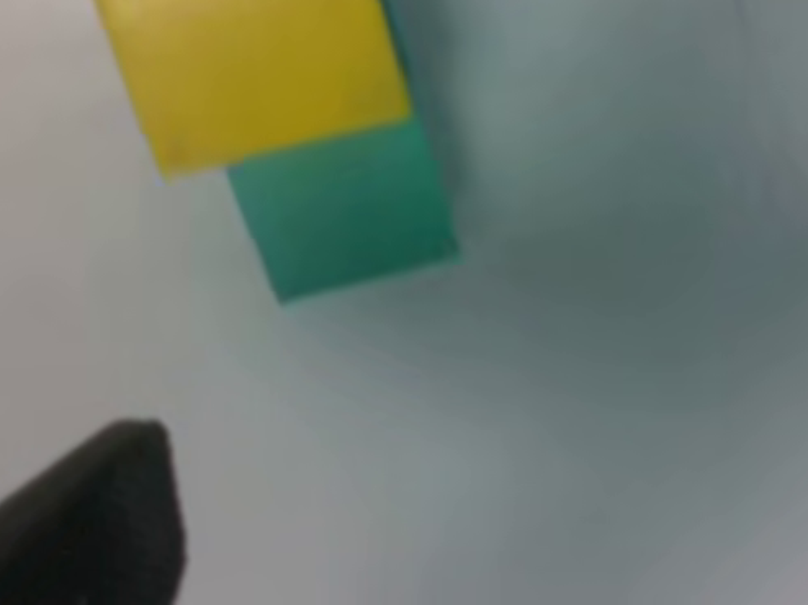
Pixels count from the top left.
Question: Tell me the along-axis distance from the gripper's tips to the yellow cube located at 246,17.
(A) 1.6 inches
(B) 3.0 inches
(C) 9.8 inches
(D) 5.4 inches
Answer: (B)

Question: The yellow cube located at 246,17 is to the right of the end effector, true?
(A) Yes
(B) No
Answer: (B)

